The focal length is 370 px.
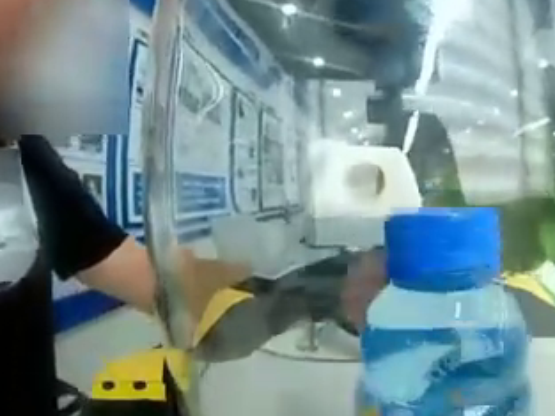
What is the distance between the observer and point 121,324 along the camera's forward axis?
1864mm

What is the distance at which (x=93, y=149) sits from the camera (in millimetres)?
1814

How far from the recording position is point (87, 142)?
69.84 inches

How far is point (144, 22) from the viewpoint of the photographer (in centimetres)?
210.4

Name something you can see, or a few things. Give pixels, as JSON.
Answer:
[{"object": "cover", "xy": [390, 94]}, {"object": "bottle", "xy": [440, 413]}]

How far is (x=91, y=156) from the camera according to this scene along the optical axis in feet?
5.922
